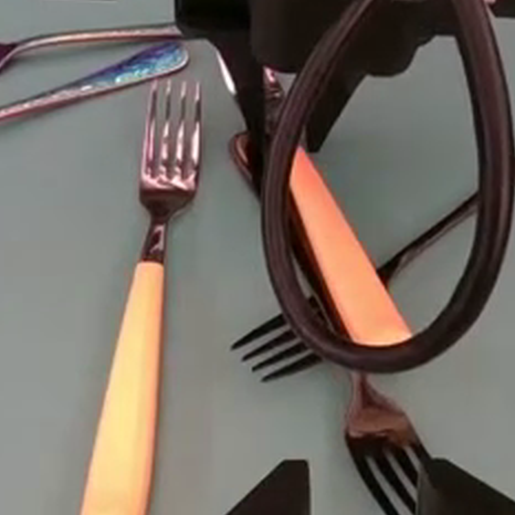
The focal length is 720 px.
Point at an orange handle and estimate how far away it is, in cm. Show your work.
Position in the image: (122, 454)
Opposite edges: (101, 405), (156, 416)
Apparent size = sqrt((156 - 101)**2 + (416 - 405)**2) = 56 px
True size ~ 1.9 cm
Distance = focal length * true size / apparent size = 720 * 1.9 / 56 = 24.4 cm
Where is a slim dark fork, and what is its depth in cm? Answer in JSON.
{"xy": [275, 354], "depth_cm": 26.4}
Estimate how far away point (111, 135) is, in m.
0.31
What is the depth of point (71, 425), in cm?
24.8
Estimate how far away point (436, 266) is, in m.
0.28
